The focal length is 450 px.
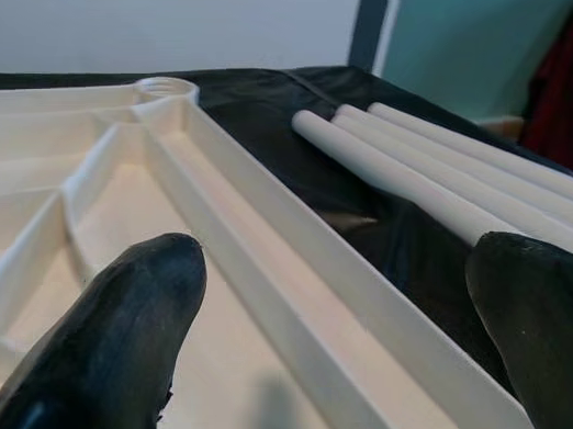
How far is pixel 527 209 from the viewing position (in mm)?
295

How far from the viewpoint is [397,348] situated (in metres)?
0.198

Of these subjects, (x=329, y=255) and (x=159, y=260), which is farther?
(x=329, y=255)

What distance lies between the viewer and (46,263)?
0.703 feet

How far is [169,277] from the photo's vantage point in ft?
0.270

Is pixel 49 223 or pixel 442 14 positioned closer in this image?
pixel 49 223

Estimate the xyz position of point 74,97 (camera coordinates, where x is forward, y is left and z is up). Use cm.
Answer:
(36.0, 17.0, 9.4)

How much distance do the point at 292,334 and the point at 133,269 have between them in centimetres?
12.7

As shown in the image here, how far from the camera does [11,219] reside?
23.1cm

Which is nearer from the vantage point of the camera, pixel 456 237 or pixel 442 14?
pixel 456 237

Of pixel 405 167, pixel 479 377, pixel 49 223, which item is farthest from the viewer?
pixel 405 167

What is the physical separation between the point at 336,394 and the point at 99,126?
269 mm

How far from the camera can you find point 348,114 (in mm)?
450

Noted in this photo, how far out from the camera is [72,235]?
0.227 m

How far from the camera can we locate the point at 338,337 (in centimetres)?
20.6

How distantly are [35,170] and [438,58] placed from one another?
2.616ft

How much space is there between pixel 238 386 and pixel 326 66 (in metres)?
0.638

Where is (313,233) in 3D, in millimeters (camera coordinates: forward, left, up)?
(246, -15, -10)

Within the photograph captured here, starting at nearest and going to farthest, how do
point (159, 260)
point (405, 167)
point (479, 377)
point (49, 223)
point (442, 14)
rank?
1. point (159, 260)
2. point (479, 377)
3. point (49, 223)
4. point (405, 167)
5. point (442, 14)

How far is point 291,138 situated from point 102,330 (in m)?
0.360

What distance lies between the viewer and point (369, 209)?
1.039 feet

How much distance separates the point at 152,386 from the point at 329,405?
0.115 metres

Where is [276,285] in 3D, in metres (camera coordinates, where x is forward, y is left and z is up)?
(0.209, 0.005, -0.034)
